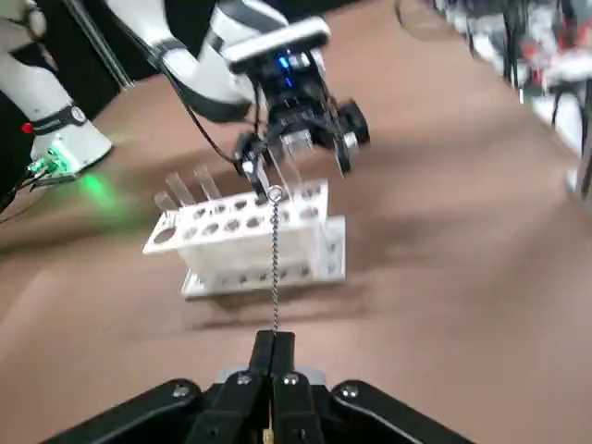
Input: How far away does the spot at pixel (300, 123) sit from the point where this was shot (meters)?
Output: I'd say 0.350 m.
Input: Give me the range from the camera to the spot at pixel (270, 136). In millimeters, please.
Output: It's roughly 353 mm from the lens.
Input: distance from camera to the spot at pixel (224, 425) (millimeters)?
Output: The spot at pixel (224, 425) sits about 80 mm away.
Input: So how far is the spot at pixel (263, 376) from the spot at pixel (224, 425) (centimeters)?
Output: Just about 3.6 cm.
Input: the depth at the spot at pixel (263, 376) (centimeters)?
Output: 11.5 cm from the camera.
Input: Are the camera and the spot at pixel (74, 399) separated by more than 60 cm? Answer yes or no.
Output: no
